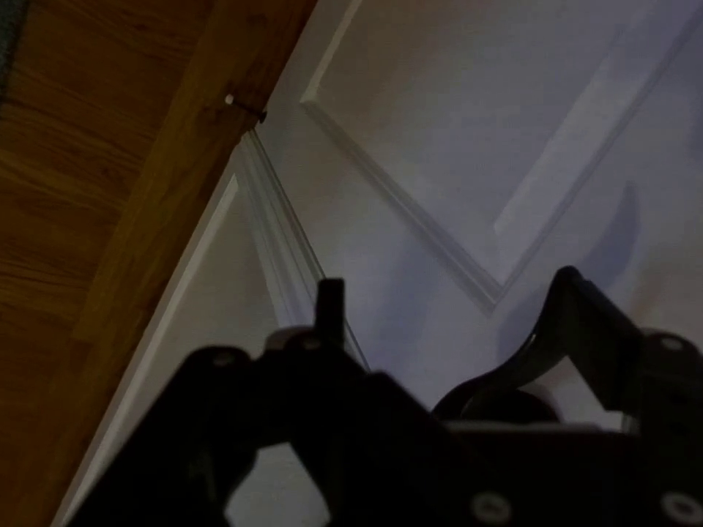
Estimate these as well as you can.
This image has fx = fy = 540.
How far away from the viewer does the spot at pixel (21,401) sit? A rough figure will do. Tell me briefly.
Roughly 122cm.
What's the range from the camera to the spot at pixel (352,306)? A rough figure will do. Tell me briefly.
Looks like 49cm.
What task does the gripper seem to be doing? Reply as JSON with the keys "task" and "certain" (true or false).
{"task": "opening or closing a white door", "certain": false}
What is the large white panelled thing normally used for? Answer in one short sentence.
It is a door, used to close off or open the way into a room or other space.
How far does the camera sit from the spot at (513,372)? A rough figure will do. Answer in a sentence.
I'd say 27cm.
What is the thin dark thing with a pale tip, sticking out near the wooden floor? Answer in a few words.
It looks like a doorstop
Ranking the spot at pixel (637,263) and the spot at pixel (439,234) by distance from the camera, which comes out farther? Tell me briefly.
the spot at pixel (439,234)
